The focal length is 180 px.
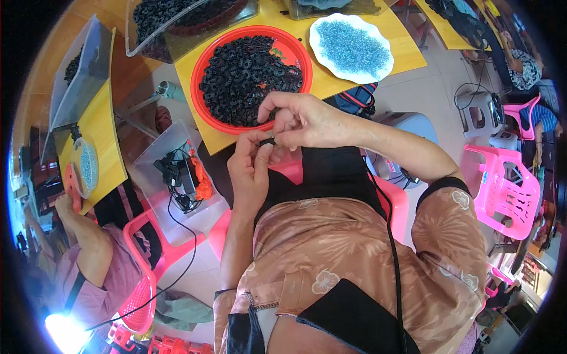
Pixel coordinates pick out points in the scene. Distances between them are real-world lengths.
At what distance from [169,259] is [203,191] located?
1.400 ft

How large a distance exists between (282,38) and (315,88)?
0.132 m

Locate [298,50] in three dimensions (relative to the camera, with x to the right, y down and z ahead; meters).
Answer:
(0.020, -0.257, 0.297)

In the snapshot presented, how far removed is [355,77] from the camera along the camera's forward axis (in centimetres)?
30.8

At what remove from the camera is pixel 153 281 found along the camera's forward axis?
0.430 m

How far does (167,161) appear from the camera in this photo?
613mm

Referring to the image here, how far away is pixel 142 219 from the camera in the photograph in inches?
19.88

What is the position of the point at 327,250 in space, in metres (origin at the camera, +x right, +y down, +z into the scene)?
(0.053, 0.098, 0.237)

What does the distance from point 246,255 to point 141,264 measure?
1.589ft

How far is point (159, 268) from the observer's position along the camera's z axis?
60.3cm

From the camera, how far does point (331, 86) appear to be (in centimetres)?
33.3

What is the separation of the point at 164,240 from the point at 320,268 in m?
0.727

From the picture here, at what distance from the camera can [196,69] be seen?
295mm

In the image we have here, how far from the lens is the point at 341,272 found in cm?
20.1

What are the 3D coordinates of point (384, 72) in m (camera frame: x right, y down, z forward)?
(0.203, -0.228, 0.299)

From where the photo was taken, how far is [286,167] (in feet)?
1.880
